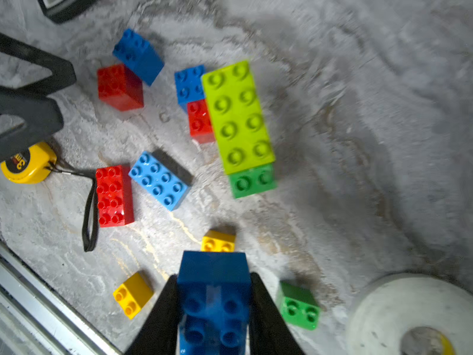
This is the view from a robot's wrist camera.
[request] How much should the hand move in the plane perpendicular to the gripper's axis to point right at the lime oblong brick near (236, 116), in meters? Number only. Count left and up as positive.
[reply] -0.013, 0.062
[request] what's the in-plane offset to the green brick near (252, 181) from the tool tip's line
Report lengths in meters. Number only. Count left and up as positive.
[reply] -0.025, 0.021
[request] Tell me if the yellow tape measure is further right than the fingers.
[reply] No
[request] Distance from the end of the fingers to the dark blue brick near (213, 295), please. Report lengths in meters. Number only.
[reply] 0.013
